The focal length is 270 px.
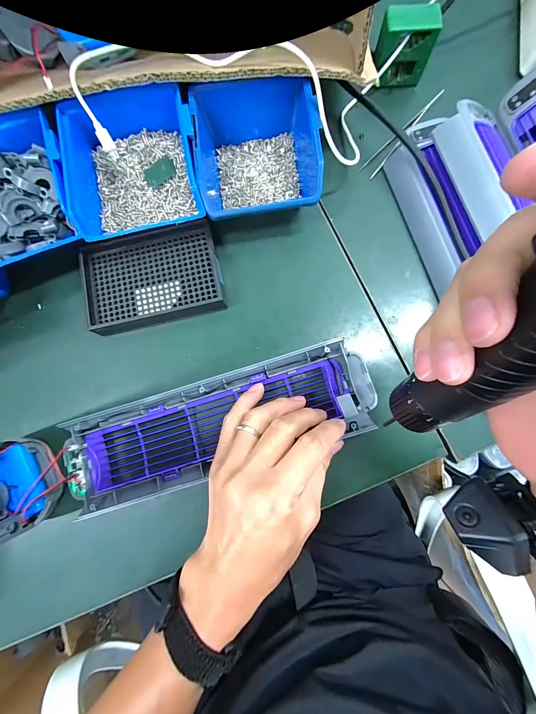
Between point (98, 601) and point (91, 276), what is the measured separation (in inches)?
12.41

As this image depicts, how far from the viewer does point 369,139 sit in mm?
307

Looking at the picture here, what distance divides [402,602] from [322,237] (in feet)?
1.496

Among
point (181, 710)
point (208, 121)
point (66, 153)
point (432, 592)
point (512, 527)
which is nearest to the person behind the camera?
point (512, 527)

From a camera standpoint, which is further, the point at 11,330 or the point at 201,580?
the point at 11,330

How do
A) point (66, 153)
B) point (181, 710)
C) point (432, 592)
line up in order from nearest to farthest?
point (181, 710) → point (66, 153) → point (432, 592)

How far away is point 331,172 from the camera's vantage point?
31.0 centimetres

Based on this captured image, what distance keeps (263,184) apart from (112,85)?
0.502 feet

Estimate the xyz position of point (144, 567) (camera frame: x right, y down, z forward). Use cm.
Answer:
(-11.7, 20.0, 25.9)

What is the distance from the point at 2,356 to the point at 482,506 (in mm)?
440

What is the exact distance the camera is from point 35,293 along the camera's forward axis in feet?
1.031

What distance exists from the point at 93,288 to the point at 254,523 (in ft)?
0.883

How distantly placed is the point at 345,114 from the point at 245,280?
0.222 m

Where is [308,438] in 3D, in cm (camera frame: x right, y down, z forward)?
(2.8, 5.7, 19.2)

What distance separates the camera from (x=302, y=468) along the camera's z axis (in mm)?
180

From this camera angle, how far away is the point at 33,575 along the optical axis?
0.269 meters

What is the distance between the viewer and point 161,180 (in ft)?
0.946

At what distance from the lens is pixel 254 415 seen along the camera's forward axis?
0.213 m

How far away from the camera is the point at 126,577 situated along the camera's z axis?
0.852 ft

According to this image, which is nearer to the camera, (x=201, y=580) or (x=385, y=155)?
(x=201, y=580)

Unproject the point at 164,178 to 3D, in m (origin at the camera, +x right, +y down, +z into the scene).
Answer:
(-0.109, -0.187, 0.288)

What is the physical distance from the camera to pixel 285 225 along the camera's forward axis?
11.91 inches

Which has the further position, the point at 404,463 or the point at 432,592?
the point at 432,592
